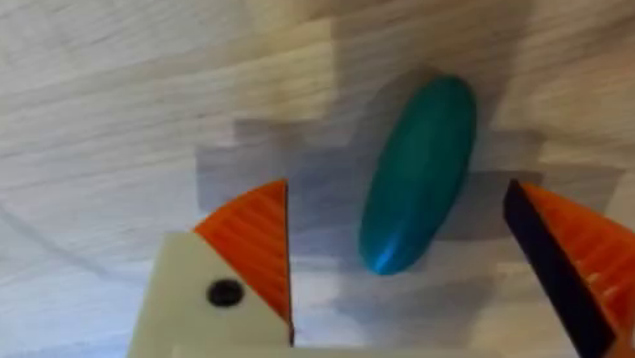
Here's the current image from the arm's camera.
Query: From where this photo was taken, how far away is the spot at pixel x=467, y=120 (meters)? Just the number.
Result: 0.178
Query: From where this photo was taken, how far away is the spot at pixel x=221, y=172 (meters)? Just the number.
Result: 0.207
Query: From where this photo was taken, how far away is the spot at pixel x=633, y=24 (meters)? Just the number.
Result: 0.180
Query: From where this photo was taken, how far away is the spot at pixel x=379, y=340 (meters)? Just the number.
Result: 0.260
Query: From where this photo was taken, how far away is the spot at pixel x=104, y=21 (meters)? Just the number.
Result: 0.173
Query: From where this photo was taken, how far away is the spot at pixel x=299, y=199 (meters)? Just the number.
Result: 0.214
